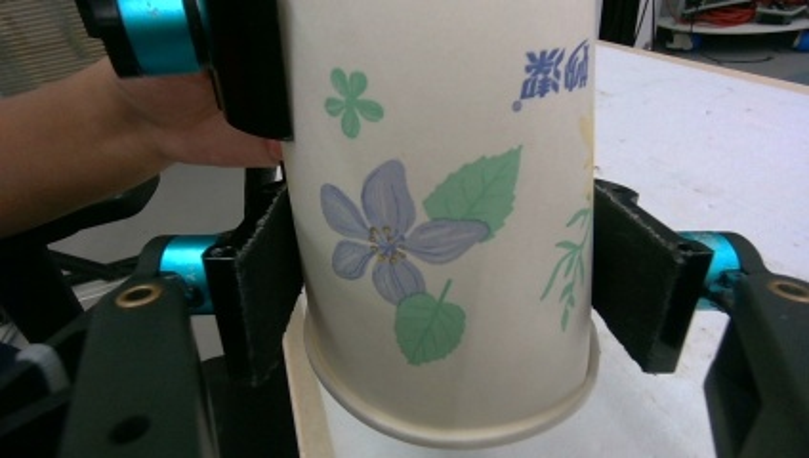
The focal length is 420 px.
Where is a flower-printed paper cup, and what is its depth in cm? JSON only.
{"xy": [439, 151], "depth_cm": 6.9}
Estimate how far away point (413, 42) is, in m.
0.063
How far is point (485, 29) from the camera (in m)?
0.062
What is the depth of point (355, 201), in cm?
7.6
